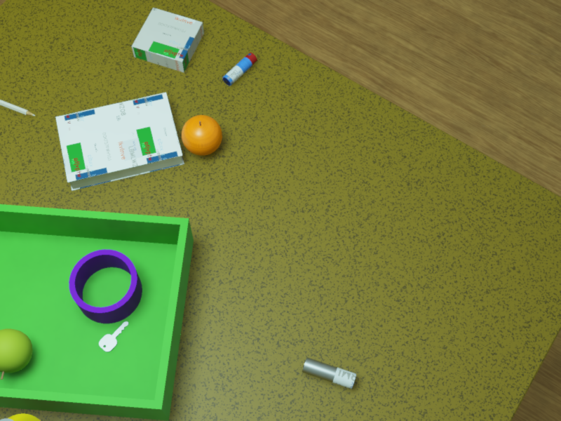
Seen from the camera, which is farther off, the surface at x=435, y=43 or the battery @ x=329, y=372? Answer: surface at x=435, y=43
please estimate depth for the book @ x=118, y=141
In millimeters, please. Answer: 1155
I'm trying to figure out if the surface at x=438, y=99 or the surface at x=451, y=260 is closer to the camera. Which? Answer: surface at x=451, y=260
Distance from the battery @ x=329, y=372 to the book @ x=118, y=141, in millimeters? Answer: 468
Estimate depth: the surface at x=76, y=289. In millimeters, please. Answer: 1037
